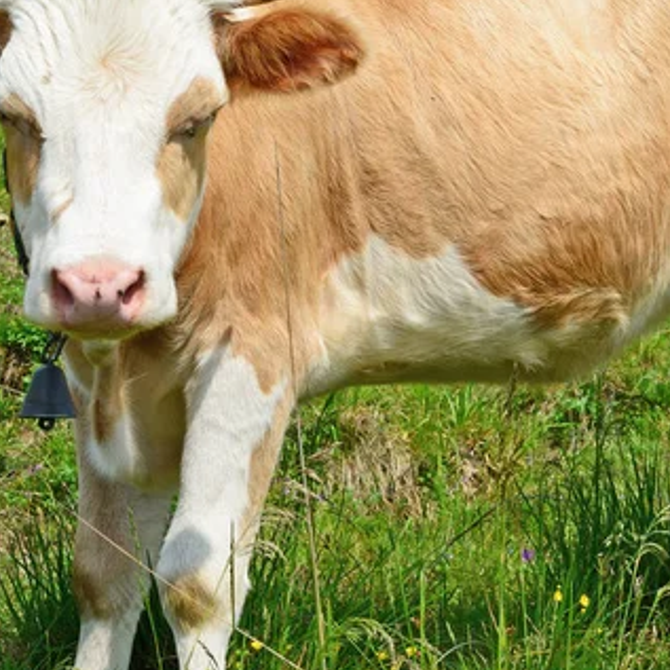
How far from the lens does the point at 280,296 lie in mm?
4397

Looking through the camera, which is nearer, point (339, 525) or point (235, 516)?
point (235, 516)

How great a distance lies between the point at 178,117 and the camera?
3795 millimetres

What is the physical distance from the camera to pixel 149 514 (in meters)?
4.79

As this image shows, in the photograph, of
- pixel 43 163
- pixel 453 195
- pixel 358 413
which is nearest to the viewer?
pixel 43 163

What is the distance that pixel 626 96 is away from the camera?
15.9 ft

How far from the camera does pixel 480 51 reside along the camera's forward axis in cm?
477

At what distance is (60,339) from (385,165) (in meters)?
1.08

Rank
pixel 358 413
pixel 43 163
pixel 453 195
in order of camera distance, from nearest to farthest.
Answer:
pixel 43 163, pixel 453 195, pixel 358 413

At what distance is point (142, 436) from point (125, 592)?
1.50ft

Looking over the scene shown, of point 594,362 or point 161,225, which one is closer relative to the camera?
point 161,225

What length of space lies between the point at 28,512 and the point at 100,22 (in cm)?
227

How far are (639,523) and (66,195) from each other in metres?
2.28

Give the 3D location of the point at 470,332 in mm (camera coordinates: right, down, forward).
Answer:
(398, -6, 4730)

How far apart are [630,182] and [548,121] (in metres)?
0.32

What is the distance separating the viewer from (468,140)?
4680 millimetres

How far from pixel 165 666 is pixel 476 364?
1286 mm

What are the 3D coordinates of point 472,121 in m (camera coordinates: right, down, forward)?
(0.40, -0.62, 4.69)

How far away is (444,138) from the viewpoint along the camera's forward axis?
4668 mm

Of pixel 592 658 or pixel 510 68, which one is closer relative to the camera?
pixel 592 658

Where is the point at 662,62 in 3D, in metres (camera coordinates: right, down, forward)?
(1.00, -0.84, 4.90)

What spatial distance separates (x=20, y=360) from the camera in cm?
659

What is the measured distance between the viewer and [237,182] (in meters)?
4.36
